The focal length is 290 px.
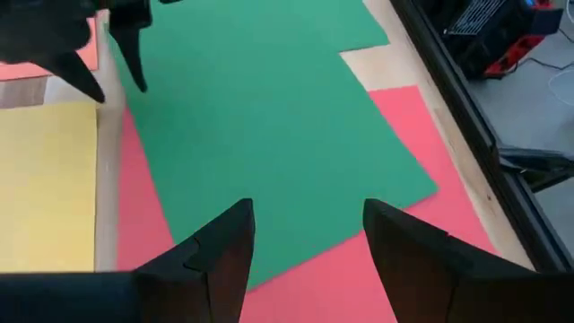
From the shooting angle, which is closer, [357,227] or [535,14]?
[357,227]

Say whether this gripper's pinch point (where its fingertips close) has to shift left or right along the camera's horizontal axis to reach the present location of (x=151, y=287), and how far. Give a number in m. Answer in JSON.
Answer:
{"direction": "left", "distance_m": 0.028}

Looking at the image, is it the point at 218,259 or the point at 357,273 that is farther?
the point at 357,273

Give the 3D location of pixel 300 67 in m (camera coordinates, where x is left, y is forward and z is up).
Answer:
(-0.018, 0.324, 0.105)

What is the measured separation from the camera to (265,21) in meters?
0.350

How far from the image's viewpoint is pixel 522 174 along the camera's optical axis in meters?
0.277

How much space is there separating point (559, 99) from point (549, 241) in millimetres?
1876

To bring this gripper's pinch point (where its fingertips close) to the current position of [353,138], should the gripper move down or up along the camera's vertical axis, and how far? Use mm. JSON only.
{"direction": "up", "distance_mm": 42}

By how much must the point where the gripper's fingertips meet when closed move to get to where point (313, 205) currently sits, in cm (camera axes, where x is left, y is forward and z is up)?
(-1.5, 14.4, -1.9)

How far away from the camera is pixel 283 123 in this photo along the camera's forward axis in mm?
287

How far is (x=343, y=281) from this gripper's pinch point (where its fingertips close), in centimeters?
14.5

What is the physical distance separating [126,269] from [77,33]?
0.518 ft

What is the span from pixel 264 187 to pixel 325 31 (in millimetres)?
219

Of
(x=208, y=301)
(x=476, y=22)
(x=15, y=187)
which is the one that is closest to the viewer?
(x=208, y=301)

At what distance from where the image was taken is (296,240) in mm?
238

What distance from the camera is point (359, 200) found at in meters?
0.262

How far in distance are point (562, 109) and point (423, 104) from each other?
181.2 cm

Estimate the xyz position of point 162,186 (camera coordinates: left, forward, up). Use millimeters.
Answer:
(101, 242, -20)

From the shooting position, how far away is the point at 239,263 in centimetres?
8.1

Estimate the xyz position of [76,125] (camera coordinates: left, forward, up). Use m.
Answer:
(0.184, 0.255, 0.033)

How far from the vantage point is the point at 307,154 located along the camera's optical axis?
27.5cm

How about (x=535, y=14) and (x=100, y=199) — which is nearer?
(x=100, y=199)

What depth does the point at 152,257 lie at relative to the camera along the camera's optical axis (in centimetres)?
21.7

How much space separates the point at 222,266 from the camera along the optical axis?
0.218ft

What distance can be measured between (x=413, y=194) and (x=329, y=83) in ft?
0.472

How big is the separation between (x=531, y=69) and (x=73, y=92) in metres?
2.174

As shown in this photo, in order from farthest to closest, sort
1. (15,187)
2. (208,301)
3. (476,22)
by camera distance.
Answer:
(476,22), (15,187), (208,301)
